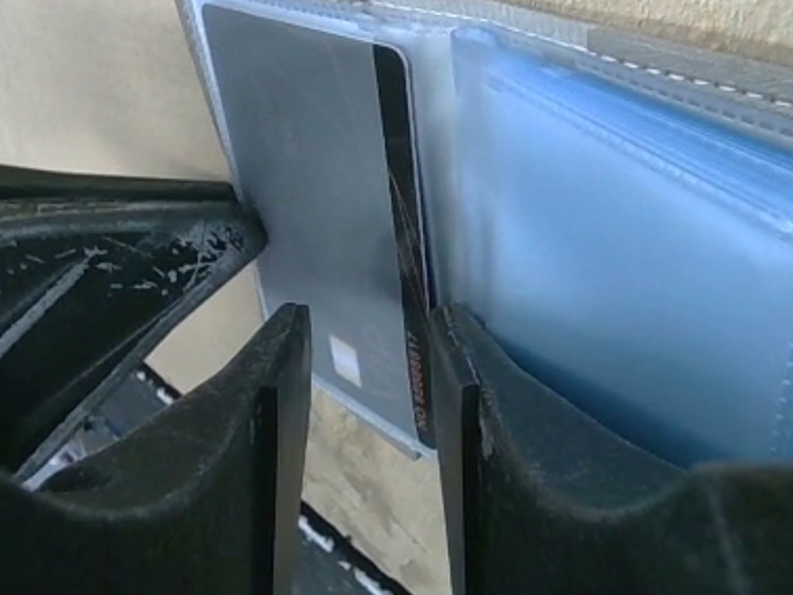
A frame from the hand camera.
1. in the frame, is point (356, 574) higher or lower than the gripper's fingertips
lower
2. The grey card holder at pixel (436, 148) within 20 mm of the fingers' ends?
no
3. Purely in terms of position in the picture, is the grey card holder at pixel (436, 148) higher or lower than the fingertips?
higher
